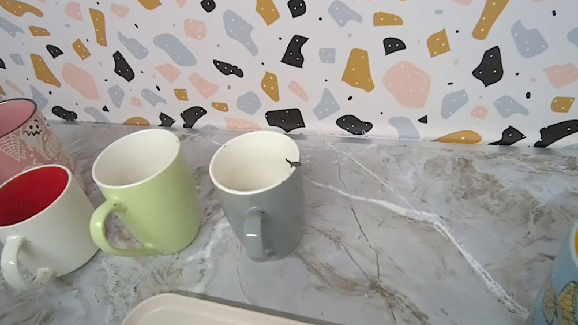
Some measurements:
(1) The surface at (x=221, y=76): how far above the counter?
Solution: Measured up from the counter, the surface at (x=221, y=76) is at 6.4 centimetres.
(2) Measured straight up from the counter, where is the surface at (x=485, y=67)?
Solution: The surface at (x=485, y=67) is 7.7 centimetres above the counter.
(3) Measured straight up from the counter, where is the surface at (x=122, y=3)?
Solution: Relative to the counter, the height of the surface at (x=122, y=3) is 16.2 centimetres.
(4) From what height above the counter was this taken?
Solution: The camera is 30.7 centimetres above the counter.
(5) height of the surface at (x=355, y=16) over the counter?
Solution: Measured up from the counter, the surface at (x=355, y=16) is at 13.6 centimetres.
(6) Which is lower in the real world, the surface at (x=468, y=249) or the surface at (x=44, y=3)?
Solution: Of the surface at (x=468, y=249) and the surface at (x=44, y=3), the surface at (x=468, y=249) is lower.
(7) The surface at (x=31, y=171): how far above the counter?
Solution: The surface at (x=31, y=171) is 8.1 centimetres above the counter.
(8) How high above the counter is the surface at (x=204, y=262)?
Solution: The surface at (x=204, y=262) is 0.0 centimetres above the counter.
